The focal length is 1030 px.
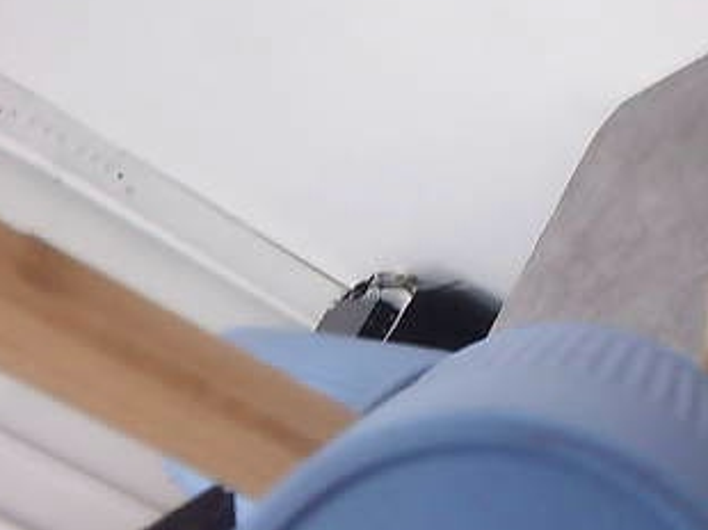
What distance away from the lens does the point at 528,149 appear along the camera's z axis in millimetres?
1177

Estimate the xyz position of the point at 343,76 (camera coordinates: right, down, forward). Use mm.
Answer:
(-12, -234, 1298)

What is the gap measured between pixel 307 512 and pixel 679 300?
1.919ft

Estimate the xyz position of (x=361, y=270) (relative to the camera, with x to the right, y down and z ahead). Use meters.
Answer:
(0.015, 0.010, 1.880)

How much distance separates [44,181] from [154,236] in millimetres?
224

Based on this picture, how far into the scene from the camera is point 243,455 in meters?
0.199

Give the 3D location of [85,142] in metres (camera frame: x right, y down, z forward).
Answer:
(-0.501, -0.231, 2.066)

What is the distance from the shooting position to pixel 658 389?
0.124 meters

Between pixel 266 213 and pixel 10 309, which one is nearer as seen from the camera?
pixel 10 309

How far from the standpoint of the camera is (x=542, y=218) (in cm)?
130.5

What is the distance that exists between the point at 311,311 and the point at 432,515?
1.975 meters

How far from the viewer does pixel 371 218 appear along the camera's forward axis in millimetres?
1657

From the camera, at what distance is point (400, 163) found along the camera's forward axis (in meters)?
1.418

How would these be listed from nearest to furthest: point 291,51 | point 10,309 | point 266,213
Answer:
point 10,309, point 291,51, point 266,213

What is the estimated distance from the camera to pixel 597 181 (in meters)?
0.929

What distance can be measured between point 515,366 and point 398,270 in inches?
65.36

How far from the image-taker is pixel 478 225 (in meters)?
1.438

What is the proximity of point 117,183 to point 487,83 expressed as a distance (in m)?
1.119

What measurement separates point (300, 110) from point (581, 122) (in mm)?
508

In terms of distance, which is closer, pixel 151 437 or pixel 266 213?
pixel 151 437

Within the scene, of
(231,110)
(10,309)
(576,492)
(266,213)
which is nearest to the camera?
(576,492)

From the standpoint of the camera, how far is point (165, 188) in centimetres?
205.5

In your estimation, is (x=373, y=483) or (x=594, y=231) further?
(x=594, y=231)
